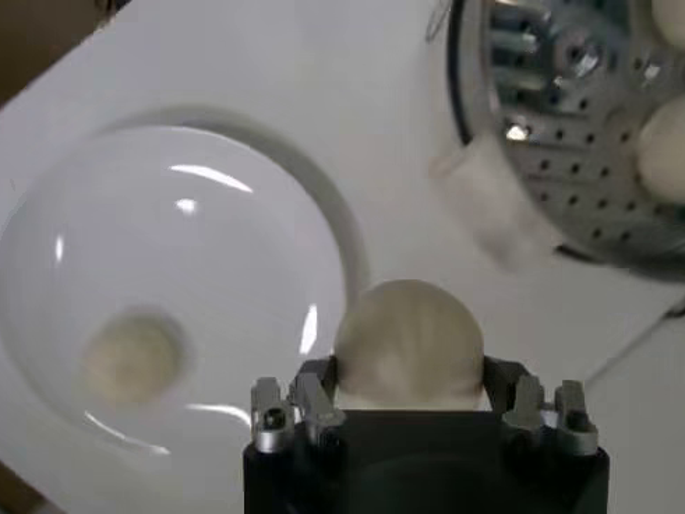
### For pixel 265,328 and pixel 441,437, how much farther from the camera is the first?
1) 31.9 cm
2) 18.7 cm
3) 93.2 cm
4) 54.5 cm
1)

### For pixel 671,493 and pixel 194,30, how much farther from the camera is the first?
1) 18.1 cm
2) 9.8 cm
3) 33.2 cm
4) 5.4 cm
2)

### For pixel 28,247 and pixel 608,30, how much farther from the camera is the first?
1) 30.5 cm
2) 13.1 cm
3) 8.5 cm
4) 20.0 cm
2)

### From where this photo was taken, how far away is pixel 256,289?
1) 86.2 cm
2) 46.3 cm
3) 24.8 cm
2)

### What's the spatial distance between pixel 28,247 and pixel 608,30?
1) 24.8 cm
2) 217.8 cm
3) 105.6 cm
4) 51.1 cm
4)

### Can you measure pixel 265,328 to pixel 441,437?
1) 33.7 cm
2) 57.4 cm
1)

